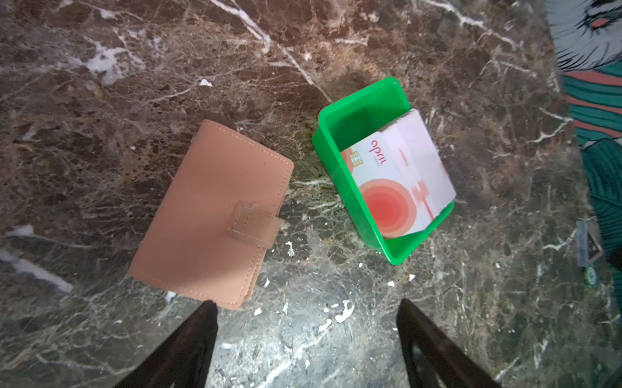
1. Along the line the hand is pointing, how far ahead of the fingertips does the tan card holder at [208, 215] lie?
Roughly 2.3 in.
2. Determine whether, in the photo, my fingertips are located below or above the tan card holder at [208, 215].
Below.
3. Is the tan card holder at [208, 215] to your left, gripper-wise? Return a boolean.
true
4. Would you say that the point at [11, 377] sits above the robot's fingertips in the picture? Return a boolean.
False.
